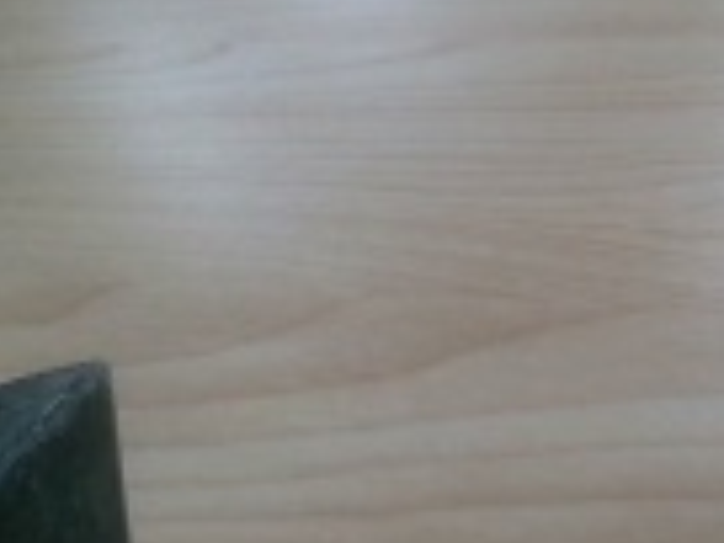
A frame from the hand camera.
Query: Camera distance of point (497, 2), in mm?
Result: 312mm
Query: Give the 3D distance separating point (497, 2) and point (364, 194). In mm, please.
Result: 84mm
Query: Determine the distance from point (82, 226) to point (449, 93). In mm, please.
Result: 91mm
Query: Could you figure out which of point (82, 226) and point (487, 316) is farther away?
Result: Point (82, 226)
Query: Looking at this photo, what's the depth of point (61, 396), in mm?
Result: 91mm
